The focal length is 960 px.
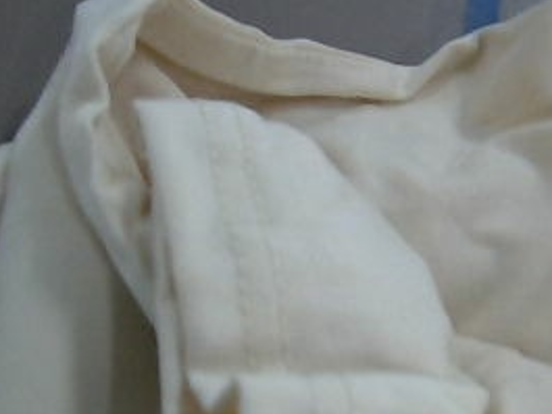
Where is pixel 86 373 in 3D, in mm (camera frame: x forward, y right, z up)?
(193, -37, -33)

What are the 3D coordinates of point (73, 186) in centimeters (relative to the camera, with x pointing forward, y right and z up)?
(19.1, -3.9, 0.4)

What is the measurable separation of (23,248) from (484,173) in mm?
103

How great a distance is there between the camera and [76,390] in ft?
0.63

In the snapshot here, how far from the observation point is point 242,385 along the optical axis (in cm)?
15.2

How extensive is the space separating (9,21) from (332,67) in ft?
0.28

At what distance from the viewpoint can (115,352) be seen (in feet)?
0.64

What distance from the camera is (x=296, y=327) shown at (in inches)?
6.57

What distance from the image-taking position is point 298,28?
0.27m

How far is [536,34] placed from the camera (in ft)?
0.78

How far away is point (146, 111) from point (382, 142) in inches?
2.78

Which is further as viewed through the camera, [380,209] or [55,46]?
[55,46]

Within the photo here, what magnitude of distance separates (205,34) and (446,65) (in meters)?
0.07

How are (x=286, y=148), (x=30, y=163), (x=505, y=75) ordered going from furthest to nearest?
(x=505, y=75) → (x=30, y=163) → (x=286, y=148)

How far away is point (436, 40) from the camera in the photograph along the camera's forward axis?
28.0cm

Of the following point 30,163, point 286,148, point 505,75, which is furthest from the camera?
point 505,75

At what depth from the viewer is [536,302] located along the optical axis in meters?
0.21

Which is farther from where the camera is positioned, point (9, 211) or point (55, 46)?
point (55, 46)

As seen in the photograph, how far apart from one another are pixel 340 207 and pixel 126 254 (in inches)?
1.64

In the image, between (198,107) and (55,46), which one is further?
(55,46)

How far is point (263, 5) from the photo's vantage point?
0.901ft

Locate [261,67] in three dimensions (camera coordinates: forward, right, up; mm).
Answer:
(238, -3, 34)

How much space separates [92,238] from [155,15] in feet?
0.17
